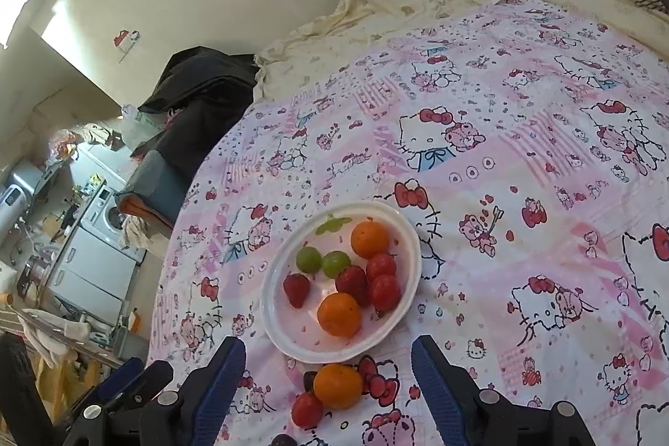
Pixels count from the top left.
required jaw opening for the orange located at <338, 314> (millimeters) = 43
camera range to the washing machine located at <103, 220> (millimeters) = 2115
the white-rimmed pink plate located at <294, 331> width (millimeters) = 195
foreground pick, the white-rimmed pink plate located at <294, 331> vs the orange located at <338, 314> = orange
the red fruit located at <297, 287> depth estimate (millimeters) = 333
